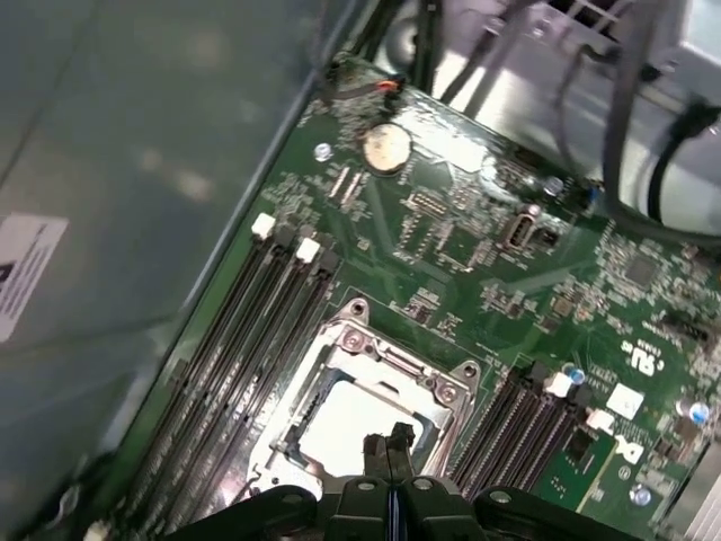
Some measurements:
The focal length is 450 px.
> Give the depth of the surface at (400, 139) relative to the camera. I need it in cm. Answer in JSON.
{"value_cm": 18.9}
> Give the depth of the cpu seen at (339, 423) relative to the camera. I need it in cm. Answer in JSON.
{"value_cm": 19.0}
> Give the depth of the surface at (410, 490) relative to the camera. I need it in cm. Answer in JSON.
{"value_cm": 10.8}
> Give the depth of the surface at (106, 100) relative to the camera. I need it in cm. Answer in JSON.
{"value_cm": 8.6}
